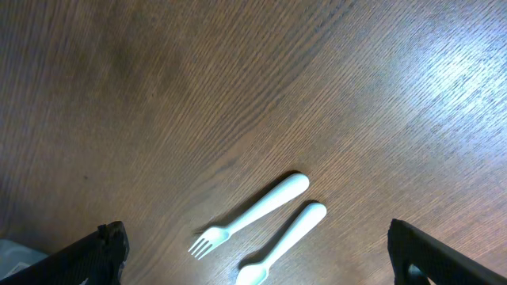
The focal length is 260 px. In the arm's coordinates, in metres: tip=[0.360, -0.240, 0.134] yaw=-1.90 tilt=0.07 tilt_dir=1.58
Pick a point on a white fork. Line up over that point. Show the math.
White fork: at (293, 186)
Spot straight below the gripper: (262, 111)
Gap right in the picture ~ 0.031 m
Gap up in the picture ~ -0.073 m
Picture right, in the arm's axes = (cos(yaw), sin(yaw)) = (cos(-1.90), sin(-1.90)) = (-0.323, -0.946)
Picture up, in the arm's axes = (-sin(yaw), cos(yaw)) = (0.946, -0.323)
Move = gap right * picture right + gap up * picture up = 0.031 * (-0.323, -0.946) + (-0.073) * (0.946, -0.323) = (-0.079, -0.006) m
Goal = tip + move = (0.360, -0.240) + (-0.079, -0.006) = (0.281, -0.246) m
Distance to move = sqrt((-0.079)**2 + (-0.006)**2) = 0.079 m
Lined up before the move (within 0.02 m)? 0.079 >= 0.02, so no
